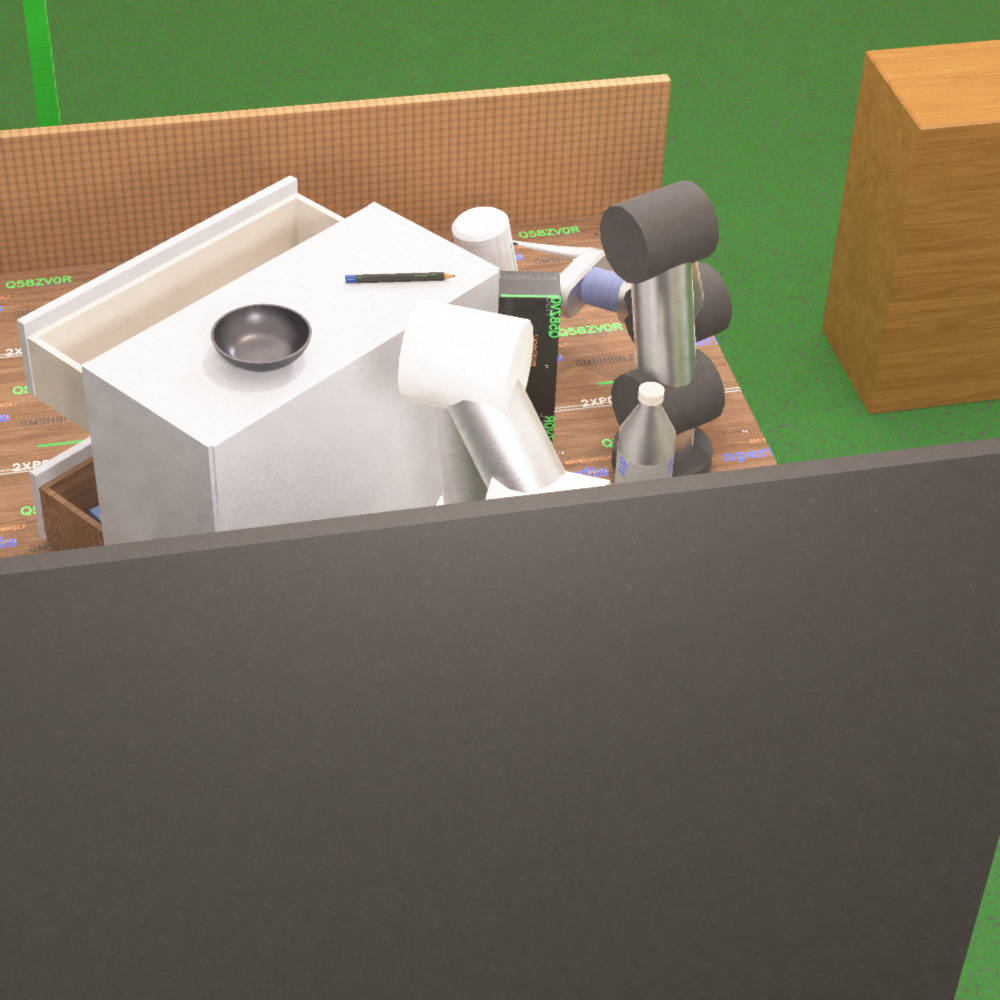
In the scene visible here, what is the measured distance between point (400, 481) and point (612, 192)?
0.860 meters

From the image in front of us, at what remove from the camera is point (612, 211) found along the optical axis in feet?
8.131

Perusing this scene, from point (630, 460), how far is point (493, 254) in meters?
0.477

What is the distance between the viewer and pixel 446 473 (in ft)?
7.218

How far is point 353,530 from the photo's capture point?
1.698 metres

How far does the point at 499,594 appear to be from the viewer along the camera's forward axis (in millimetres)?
1778

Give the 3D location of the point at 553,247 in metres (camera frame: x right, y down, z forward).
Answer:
(0.073, -0.347, 2.864)

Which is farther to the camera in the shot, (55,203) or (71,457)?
(55,203)

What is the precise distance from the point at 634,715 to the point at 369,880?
1.005 feet

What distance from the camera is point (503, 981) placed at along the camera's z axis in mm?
2138

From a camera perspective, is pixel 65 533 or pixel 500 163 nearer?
pixel 65 533

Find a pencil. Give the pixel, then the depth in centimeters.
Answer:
(397, 277), 236.0 centimeters

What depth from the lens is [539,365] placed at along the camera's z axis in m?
2.623

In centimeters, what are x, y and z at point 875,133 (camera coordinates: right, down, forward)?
(67.7, -66.1, 376.0)

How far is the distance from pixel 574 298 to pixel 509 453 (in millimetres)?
757

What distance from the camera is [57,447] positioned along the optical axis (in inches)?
105.85

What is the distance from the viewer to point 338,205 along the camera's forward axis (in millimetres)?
3028

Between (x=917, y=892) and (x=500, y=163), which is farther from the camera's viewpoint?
(x=500, y=163)
